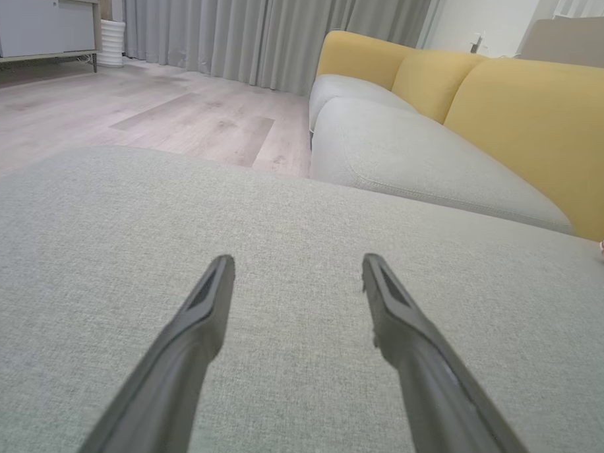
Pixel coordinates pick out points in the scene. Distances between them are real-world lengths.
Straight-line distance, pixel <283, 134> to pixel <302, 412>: 2.02 m.
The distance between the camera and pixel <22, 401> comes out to 0.15 m.
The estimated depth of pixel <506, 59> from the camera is 1.33 m.
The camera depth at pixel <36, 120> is 1.44 m.
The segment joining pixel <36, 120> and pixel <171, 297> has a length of 1.75 m.
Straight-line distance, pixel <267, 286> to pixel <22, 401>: 0.16 m.
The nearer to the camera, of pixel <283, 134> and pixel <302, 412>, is pixel <302, 412>.
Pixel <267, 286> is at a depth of 0.25 m.
